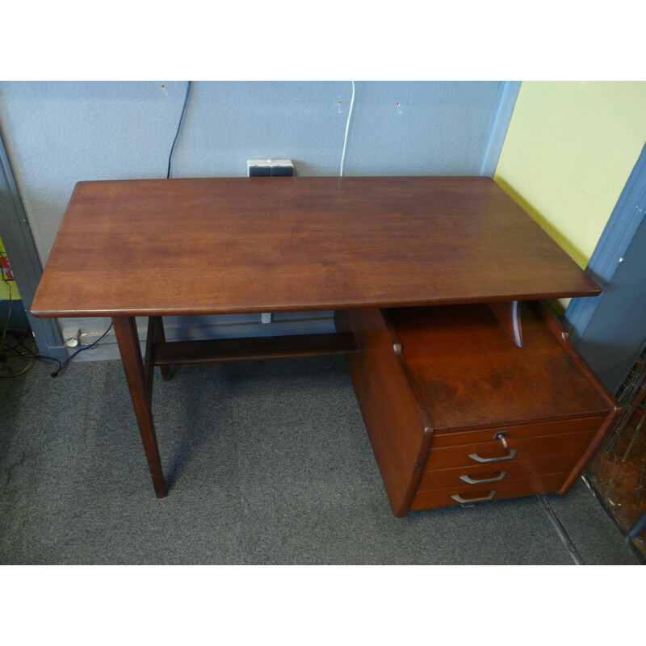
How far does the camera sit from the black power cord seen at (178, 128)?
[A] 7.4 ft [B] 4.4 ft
[A]

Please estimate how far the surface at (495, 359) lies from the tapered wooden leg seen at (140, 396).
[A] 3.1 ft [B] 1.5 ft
[A]

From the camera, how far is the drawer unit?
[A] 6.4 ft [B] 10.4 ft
[A]

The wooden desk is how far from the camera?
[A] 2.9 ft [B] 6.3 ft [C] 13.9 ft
[B]

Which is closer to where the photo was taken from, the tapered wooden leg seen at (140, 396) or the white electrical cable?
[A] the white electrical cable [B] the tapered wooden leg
[B]

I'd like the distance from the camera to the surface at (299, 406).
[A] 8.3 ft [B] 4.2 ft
[A]

